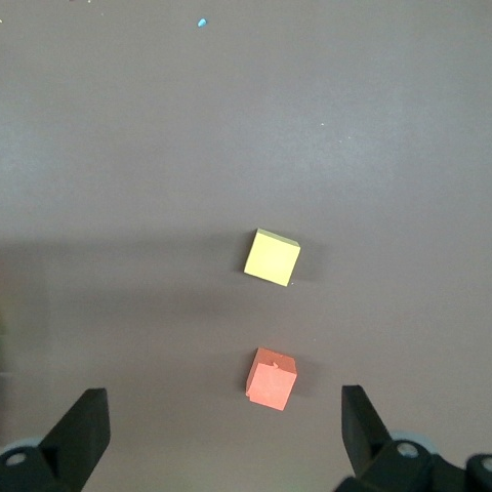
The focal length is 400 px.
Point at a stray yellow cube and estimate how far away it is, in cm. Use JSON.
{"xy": [274, 253], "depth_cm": 54.3}
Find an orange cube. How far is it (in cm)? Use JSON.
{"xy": [274, 373], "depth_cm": 57.0}
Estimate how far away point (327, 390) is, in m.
0.636
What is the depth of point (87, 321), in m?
0.629
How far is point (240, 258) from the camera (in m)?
0.605
